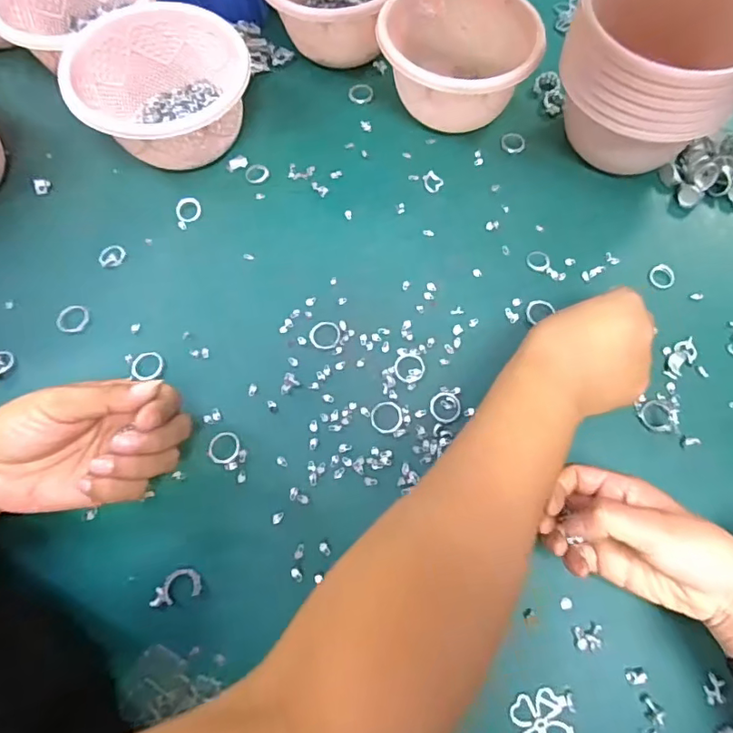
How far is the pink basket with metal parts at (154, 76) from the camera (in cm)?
48.6
